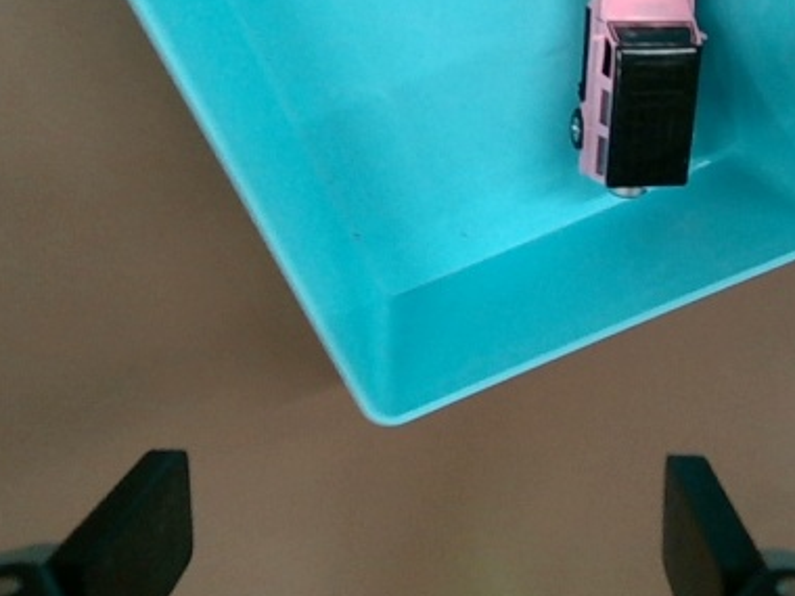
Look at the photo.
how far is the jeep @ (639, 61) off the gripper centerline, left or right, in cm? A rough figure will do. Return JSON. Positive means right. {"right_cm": 8}
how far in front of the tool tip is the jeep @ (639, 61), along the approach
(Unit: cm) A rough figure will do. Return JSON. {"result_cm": 22}
